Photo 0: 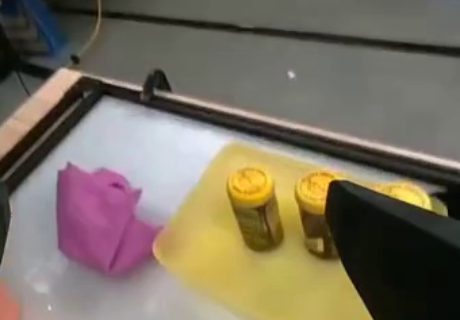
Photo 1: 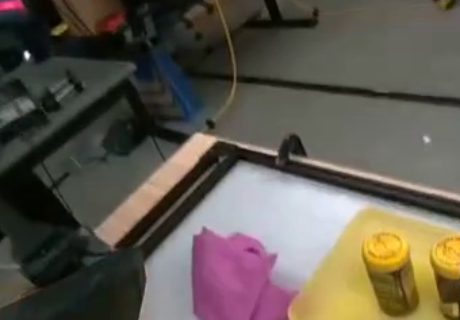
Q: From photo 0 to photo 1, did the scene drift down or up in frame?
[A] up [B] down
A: B
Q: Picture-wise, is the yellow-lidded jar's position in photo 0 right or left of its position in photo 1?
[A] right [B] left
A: B
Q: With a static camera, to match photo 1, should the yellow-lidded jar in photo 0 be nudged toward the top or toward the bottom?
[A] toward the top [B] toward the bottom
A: B
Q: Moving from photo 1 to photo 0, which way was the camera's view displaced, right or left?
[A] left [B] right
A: B
